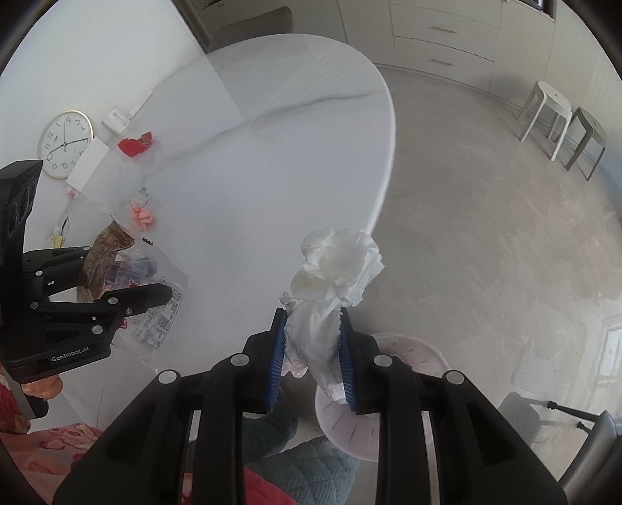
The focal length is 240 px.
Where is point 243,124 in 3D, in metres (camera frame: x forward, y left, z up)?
(0.329, 0.105, 0.211)

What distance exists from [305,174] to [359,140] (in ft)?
0.256

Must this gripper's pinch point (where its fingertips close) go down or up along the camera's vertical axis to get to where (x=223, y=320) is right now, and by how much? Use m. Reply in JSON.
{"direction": "down", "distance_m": 0.027}

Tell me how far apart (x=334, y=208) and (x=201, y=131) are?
0.314 metres

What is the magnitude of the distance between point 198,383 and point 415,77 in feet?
6.750

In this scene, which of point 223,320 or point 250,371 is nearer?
point 250,371

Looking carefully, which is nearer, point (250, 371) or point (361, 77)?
point (250, 371)

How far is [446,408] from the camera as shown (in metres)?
0.053

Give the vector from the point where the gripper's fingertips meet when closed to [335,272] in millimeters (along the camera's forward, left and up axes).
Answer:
(-6, -13, 28)

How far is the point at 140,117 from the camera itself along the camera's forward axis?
0.554 m

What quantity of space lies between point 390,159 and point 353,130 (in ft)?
0.218

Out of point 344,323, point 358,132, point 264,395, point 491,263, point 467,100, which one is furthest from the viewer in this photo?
point 467,100

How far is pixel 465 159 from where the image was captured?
0.978 m

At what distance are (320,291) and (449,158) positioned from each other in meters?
1.256

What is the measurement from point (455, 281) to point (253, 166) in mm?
866

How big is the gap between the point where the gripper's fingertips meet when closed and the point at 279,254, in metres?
0.112

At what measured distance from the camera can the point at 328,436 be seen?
33.2 cm

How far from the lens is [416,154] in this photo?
41.59 inches

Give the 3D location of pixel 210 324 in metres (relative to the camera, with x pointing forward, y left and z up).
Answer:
(0.223, 0.101, -0.070)

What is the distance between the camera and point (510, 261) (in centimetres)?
76.7

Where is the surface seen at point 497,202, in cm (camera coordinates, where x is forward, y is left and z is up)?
(86.4, -90.7, 26.5)

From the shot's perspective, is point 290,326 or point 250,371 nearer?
point 250,371

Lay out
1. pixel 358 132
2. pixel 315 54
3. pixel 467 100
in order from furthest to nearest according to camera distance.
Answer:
pixel 467 100 > pixel 315 54 > pixel 358 132

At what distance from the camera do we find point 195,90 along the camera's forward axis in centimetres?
47.4

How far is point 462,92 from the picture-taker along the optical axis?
114.7cm

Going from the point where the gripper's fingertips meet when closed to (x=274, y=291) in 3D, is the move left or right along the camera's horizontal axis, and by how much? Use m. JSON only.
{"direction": "left", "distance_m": 0.033}

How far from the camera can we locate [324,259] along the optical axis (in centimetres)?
12.8
